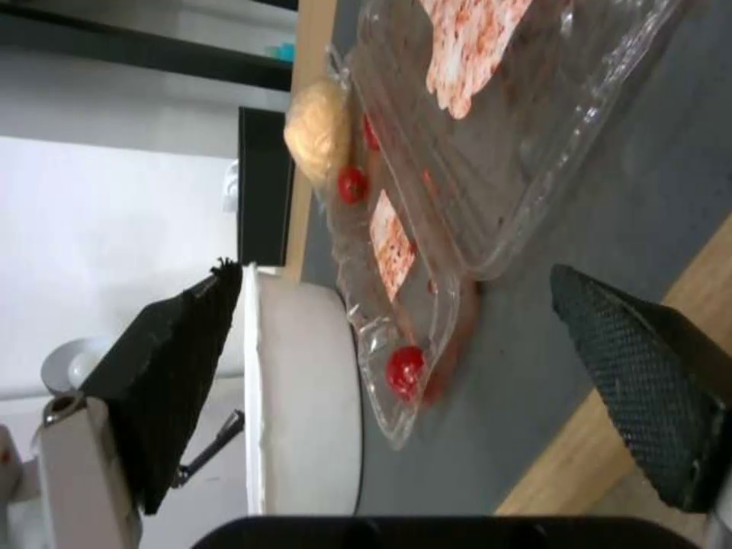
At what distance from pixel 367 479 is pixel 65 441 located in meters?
0.32

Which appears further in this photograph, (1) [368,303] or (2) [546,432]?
(1) [368,303]

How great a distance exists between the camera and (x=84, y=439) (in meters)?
0.07

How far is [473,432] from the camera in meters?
0.21

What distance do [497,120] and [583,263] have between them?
6.4 centimetres

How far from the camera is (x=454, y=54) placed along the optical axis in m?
0.19

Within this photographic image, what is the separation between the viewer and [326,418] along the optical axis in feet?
1.01

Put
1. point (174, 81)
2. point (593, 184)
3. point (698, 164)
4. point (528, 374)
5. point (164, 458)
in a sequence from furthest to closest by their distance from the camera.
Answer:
point (174, 81)
point (528, 374)
point (593, 184)
point (698, 164)
point (164, 458)

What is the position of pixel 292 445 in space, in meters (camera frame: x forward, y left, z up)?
(0.290, 0.057, -0.103)

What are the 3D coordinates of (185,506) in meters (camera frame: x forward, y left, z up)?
(0.990, 0.482, -0.476)

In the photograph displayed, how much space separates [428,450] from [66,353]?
2.640 ft

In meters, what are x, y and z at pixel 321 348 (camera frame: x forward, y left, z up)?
(0.331, 0.040, -0.052)

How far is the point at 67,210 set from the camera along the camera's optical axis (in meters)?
0.72

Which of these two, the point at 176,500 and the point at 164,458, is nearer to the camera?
the point at 164,458

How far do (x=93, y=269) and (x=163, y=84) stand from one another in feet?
1.15

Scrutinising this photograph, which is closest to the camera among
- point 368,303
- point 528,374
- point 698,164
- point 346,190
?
point 698,164

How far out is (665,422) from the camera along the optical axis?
7.7cm

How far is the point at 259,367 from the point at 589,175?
0.24m

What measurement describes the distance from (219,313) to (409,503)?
22.6 cm

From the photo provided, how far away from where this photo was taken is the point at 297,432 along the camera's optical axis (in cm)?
29.3

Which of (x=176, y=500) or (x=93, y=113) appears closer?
(x=93, y=113)

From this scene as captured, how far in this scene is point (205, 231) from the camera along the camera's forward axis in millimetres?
832

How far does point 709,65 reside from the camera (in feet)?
0.35
